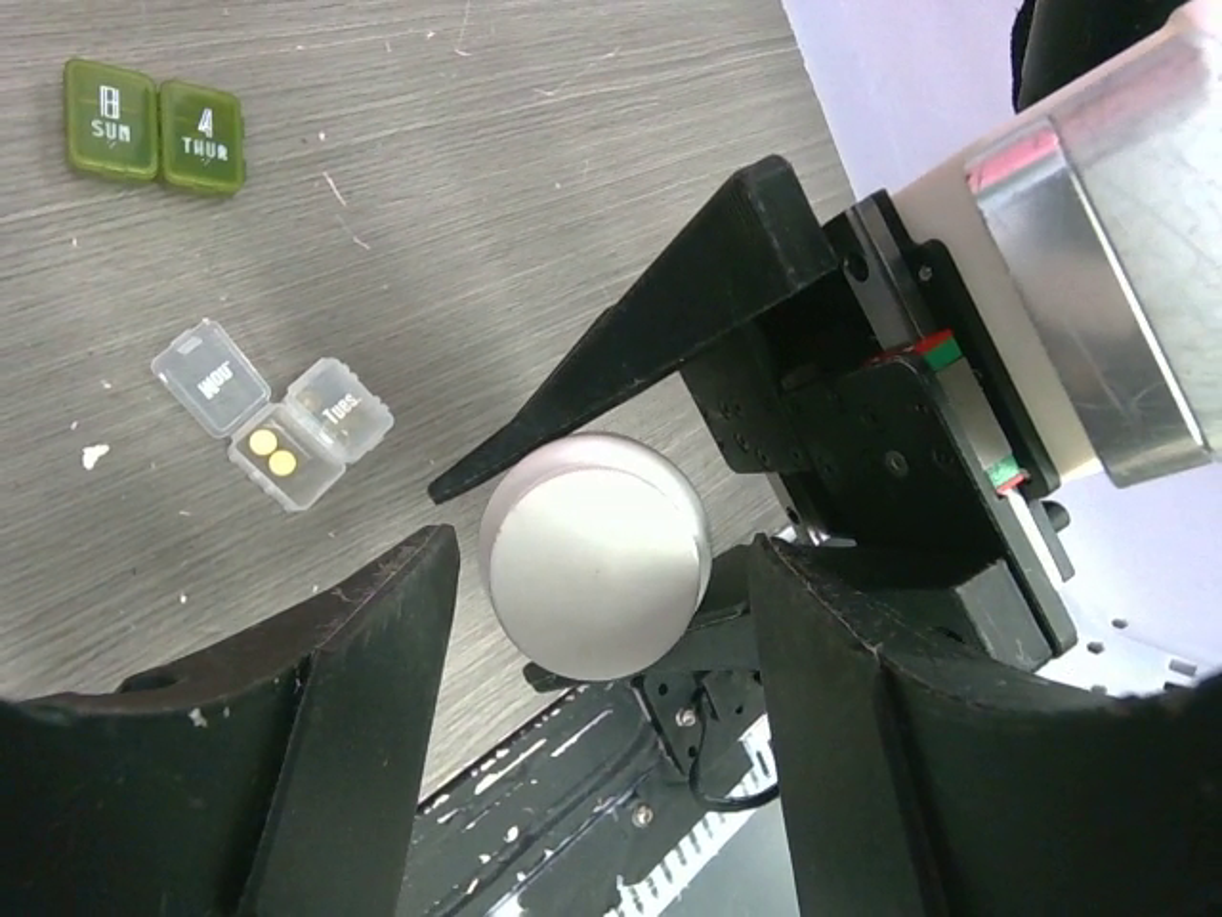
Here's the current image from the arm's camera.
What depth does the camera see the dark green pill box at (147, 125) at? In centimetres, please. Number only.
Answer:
27.8
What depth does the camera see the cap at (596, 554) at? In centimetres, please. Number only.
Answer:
13.5
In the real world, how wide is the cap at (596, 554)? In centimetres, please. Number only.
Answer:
4.3
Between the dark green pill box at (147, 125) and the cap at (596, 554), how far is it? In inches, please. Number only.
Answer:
10.5
